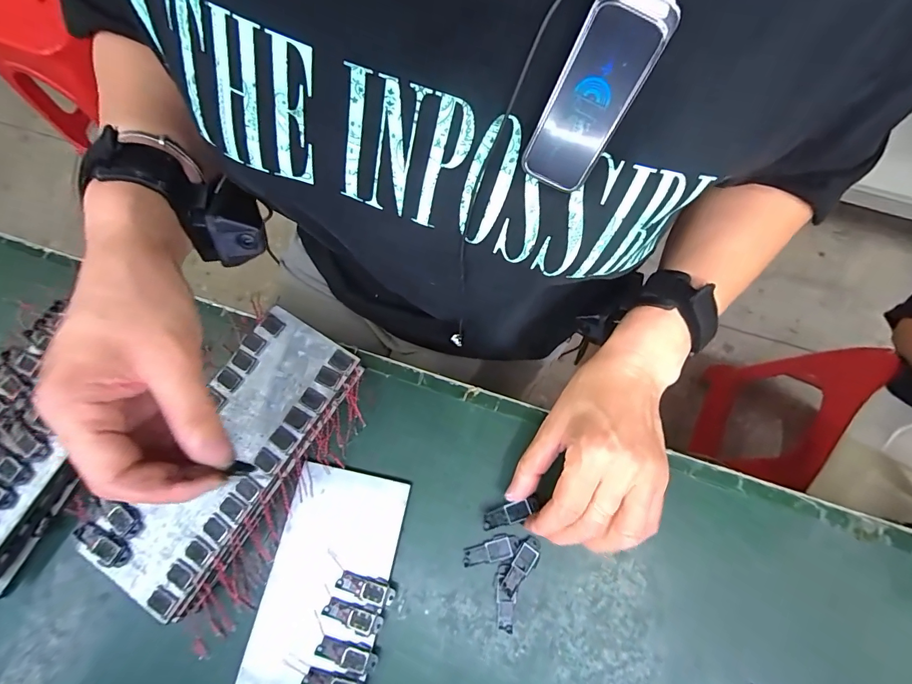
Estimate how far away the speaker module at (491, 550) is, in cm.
29.7
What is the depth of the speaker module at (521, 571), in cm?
29.4
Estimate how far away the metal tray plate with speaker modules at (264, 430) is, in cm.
28.8
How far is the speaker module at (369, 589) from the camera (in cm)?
28.7
